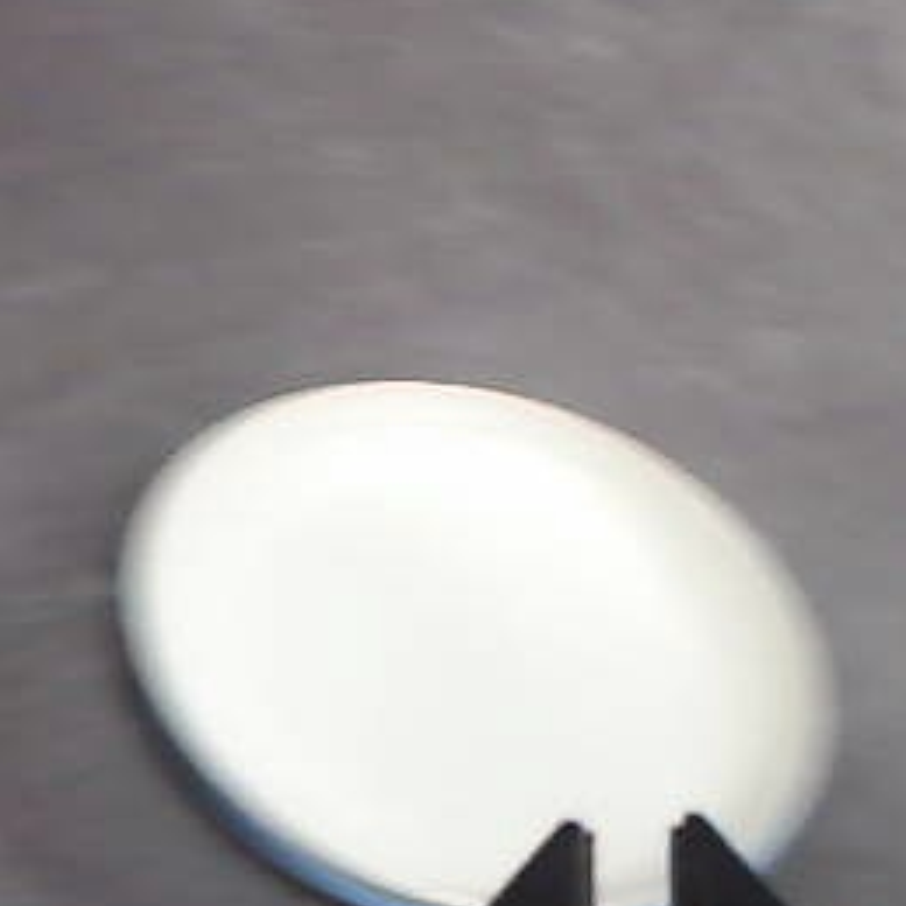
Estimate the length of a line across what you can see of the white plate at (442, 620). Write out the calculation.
Actual size ~ 22.3 cm
Edge pixels: (129, 649), (829, 664)
Size in pixels = sqrt((829 - 129)**2 + (664 - 649)**2) = 700 px
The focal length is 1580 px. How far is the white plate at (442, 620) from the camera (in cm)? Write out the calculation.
Depth = focal length * actual size / size in pixels = 1580 * 22.3 / 700 = 50.3 cm
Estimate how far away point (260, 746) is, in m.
0.45
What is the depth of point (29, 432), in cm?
51.6
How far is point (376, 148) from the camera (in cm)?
67.4
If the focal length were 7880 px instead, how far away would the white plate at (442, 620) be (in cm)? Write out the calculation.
Depth = focal length * actual size / size in pixels = 7880 * 22.3 / 700 = 251.0 cm
